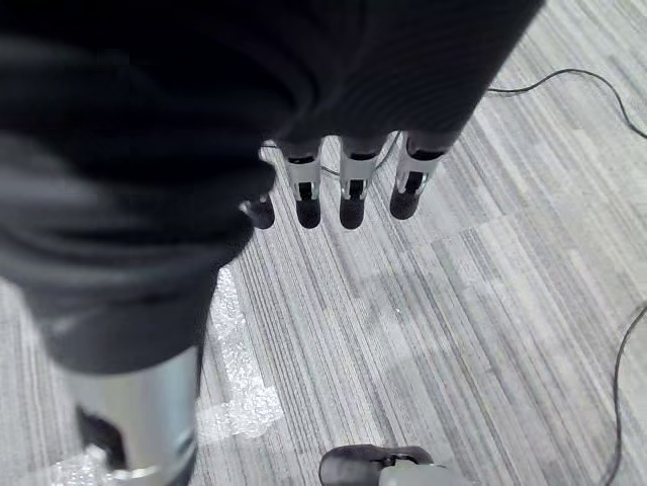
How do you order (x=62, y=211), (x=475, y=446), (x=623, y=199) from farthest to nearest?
1. (x=623, y=199)
2. (x=475, y=446)
3. (x=62, y=211)

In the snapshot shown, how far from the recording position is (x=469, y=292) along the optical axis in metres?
0.594

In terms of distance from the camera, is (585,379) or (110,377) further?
(585,379)

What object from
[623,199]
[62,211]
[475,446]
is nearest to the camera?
[62,211]

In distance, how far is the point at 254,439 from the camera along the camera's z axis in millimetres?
540

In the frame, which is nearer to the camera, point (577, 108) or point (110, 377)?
point (110, 377)

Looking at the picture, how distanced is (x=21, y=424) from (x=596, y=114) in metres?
1.331

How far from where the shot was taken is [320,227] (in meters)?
0.624

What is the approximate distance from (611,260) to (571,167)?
0.211 m

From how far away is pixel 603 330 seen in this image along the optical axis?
0.582 metres

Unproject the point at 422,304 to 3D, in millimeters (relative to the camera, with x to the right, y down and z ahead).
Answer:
(208, 83, 584)

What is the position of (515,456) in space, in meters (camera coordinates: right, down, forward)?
(0.339, 0.323, 0.523)

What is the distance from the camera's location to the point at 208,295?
6.5cm

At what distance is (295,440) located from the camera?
1.759 feet

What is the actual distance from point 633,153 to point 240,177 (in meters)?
0.993

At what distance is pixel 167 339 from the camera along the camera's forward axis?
2.37 inches

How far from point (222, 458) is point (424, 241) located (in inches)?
20.63

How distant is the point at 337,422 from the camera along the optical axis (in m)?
0.540

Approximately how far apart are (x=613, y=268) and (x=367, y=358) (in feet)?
1.689

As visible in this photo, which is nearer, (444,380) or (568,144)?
(444,380)

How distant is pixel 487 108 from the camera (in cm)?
72.2

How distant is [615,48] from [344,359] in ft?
3.392

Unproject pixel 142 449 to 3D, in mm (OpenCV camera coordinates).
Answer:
(-36, 41, 68)
